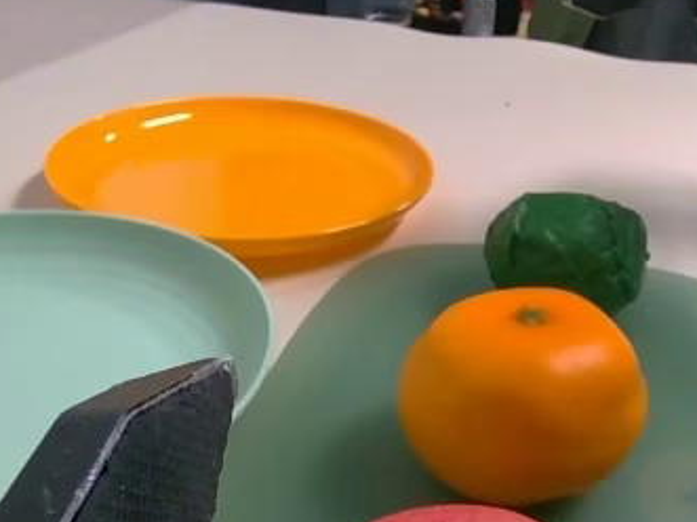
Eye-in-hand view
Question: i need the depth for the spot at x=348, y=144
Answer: Around 19.9 in.

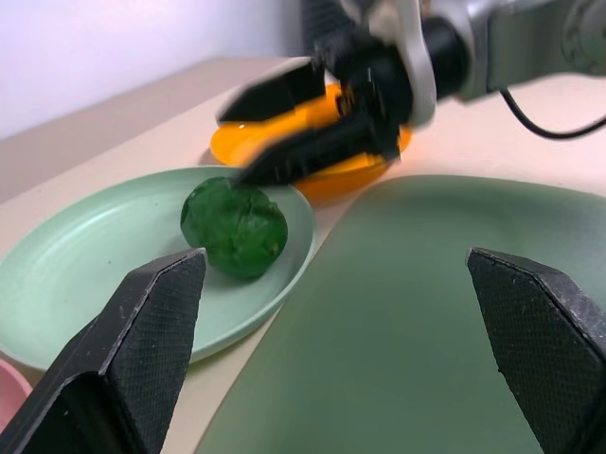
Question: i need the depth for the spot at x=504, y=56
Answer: Around 8.2 in.

